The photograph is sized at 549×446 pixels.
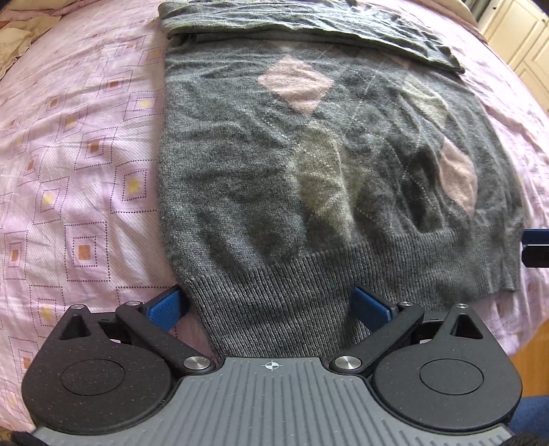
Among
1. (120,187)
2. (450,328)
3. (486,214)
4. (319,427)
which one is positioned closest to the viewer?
(319,427)

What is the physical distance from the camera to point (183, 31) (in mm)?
192

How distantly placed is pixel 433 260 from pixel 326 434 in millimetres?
155

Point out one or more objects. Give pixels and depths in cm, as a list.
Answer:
- grey knitted sweater [240, 178]: 15.3 cm
- pink bedsheet [68, 154]: 15.3 cm
- ribbed hem [291, 284]: 13.8 cm

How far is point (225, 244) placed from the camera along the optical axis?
13.9 centimetres

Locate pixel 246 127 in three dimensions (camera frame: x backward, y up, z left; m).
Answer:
(-0.165, 0.070, 0.017)

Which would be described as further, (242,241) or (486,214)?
(486,214)

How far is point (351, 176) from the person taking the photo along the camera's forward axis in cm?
16.1

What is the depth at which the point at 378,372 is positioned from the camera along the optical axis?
0.056m

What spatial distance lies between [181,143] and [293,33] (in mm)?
183

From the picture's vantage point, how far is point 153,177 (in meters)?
0.150

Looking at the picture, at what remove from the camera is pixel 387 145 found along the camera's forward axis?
0.565 ft

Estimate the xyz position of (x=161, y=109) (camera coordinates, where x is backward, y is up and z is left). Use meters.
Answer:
(-0.173, 0.095, 0.087)

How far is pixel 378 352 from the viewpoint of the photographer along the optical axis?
0.066m

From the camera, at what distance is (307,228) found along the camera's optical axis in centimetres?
14.8

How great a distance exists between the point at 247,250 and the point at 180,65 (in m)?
0.180

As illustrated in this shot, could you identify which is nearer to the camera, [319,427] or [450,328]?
[319,427]

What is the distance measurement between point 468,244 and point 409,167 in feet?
0.264
